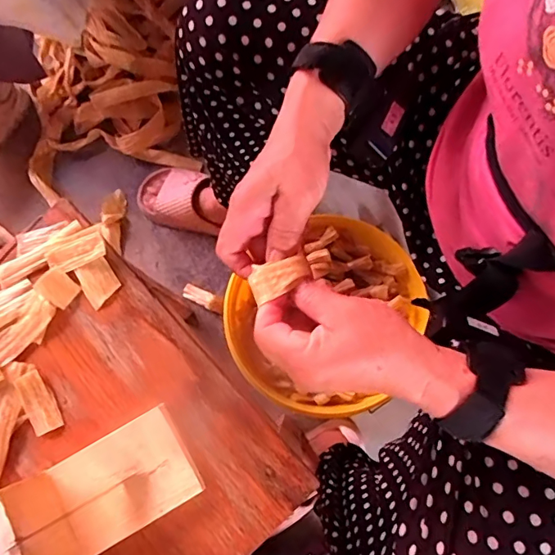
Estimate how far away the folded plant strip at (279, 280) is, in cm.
33.6
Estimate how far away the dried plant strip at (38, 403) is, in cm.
40.6
